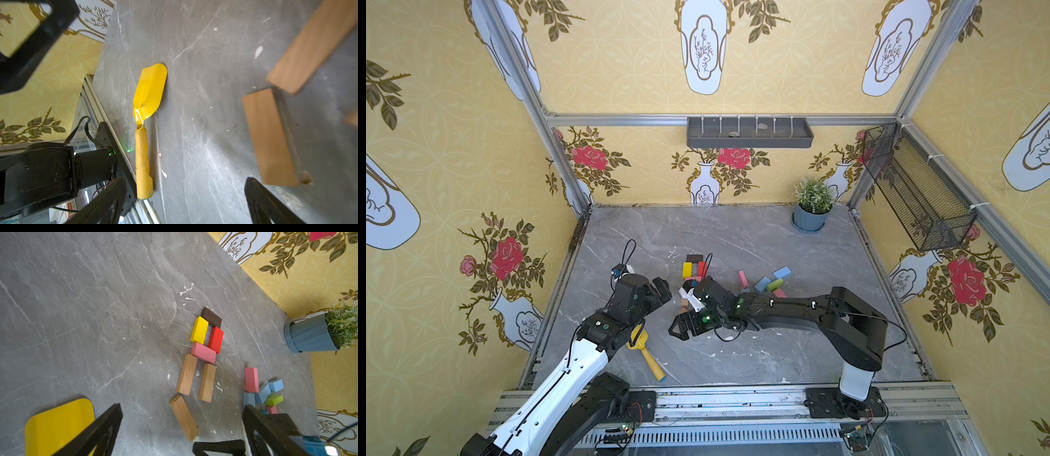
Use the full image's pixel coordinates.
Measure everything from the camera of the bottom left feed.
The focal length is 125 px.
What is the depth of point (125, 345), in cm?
22.0
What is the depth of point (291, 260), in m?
0.454
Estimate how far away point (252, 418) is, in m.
0.082
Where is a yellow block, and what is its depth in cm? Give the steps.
Location: (199, 329)
Opposite edges: (196, 342), (203, 318)
Span in pixels = √((203 − 196)² + (342 − 318)²) = 25 px
Real span ≈ 6.0 cm
Depth = focal length × real span / span in pixels = 125 × 6.0 / 25 = 30.0 cm
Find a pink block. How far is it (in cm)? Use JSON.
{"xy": [203, 352], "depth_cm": 28.6}
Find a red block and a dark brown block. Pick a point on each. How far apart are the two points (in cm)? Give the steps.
Red block: pixel (216, 339), depth ≈ 31.5 cm
Dark brown block: pixel (211, 317), depth ≈ 32.3 cm
Difference across the image ≈ 5.4 cm
Depth difference = 32.3 − 31.5 = 0.8 cm
Total distance = √(difference across the image² + depth difference²) = √(5.4² + 0.8²) = 5.5 cm
